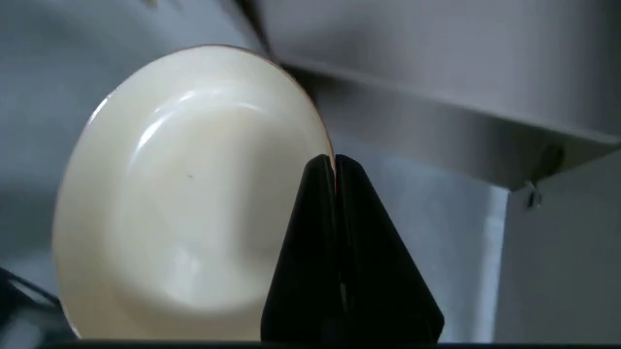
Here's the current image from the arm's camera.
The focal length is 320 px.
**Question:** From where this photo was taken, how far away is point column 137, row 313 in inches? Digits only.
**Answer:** 5.8

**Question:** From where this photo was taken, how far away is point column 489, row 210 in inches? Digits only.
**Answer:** 25.4

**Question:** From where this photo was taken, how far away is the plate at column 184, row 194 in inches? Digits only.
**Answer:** 6.5

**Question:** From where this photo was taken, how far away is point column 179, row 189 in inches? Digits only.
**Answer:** 6.5

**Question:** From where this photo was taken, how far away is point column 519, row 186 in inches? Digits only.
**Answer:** 20.9

